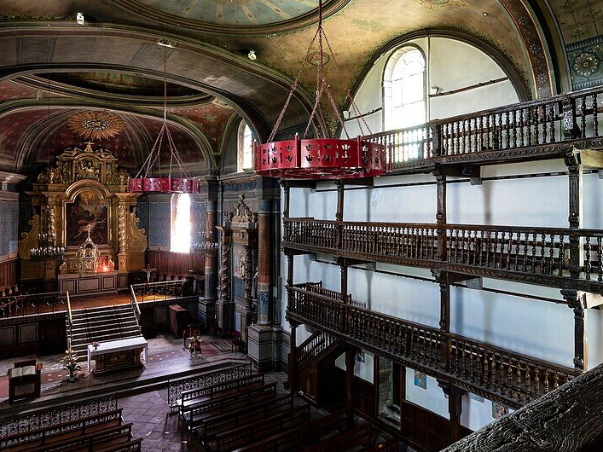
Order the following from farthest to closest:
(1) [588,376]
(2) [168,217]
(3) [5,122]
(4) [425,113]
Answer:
(2) [168,217], (3) [5,122], (4) [425,113], (1) [588,376]

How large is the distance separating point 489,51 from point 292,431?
8970 mm

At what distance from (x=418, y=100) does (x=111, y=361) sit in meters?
12.5

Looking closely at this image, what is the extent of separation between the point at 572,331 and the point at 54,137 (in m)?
20.3

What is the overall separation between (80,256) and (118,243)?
1.68 meters

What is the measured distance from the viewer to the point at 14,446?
388 inches

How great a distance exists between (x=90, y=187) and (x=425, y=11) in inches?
678

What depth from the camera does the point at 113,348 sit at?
14.9 metres

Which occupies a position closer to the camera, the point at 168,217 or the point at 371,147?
the point at 371,147

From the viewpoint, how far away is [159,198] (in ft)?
72.0

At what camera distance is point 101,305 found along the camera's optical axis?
18392 millimetres

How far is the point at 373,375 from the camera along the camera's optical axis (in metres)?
12.1

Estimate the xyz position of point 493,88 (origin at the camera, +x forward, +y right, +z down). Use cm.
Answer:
(893, 392, -282)

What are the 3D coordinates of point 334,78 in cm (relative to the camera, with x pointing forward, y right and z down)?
(1206, 92, -402)

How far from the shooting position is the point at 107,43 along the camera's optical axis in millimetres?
9741

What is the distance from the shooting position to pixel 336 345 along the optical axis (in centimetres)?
1199

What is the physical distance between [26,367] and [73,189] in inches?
348

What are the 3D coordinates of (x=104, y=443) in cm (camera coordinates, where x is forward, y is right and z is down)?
(995, -419, 461)

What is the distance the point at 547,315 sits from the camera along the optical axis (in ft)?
27.3

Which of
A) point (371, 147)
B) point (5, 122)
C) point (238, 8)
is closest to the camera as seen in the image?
point (371, 147)

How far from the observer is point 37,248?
64.3ft

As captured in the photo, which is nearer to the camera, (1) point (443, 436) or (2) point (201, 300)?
(1) point (443, 436)

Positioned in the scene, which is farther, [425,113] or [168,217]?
[168,217]
